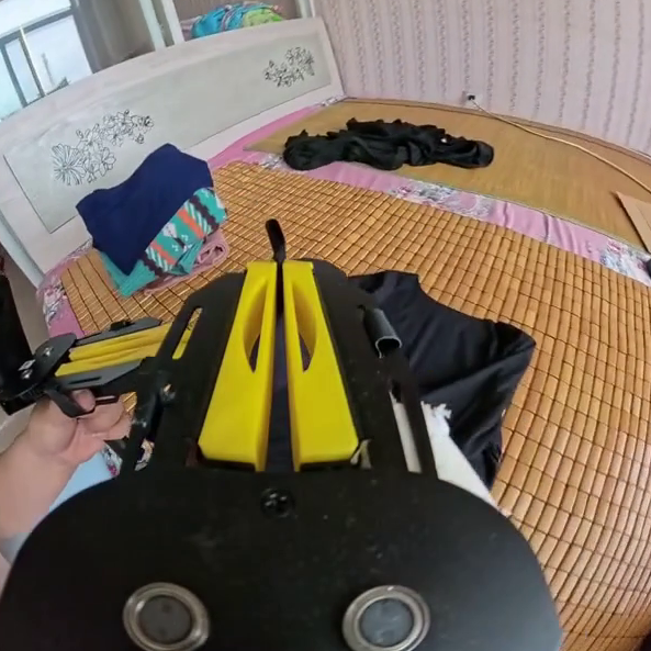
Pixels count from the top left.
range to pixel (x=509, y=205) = 81.6 centimetres.
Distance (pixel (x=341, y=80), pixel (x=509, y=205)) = 161.1 centimetres.
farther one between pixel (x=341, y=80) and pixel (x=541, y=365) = Pixel (x=341, y=80).
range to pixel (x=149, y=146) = 99.2 centimetres.
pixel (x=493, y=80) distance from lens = 119.8 centimetres.
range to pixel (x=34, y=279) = 88.4 centimetres.
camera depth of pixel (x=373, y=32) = 129.3 centimetres.
